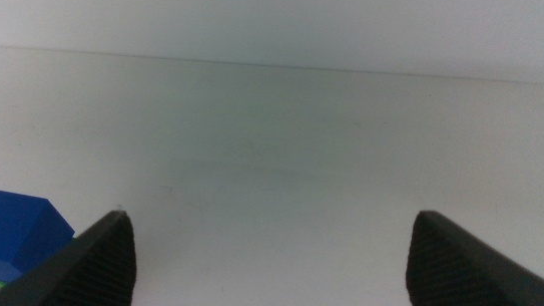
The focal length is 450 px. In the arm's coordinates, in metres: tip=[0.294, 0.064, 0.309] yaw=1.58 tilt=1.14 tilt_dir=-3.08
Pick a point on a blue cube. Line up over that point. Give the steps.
Blue cube: at (17, 231)
Going straight down, the gripper lands: below the picture
Error right in the picture: about -0.185 m
Error up in the picture: about 0.113 m
Picture right, in the arm's axes = (cos(yaw), sin(yaw)) = (cos(1.58), sin(1.58)) = (-0.009, 1.000)
Picture up, in the arm's axes = (-sin(yaw), cos(yaw)) = (-1.000, -0.009)
Move = error right * picture right + error up * picture up = -0.185 * (-0.009, 1.000) + 0.113 * (-1.000, -0.009) = (-0.111, -0.186) m
Target = tip + move = (0.294, 0.064) + (-0.111, -0.186) = (0.183, -0.122) m
Length of the move = sqrt((-0.111)^2 + (-0.186)^2) = 0.217 m
Already lined up (within 0.02 m)? 0.217 >= 0.02, so no
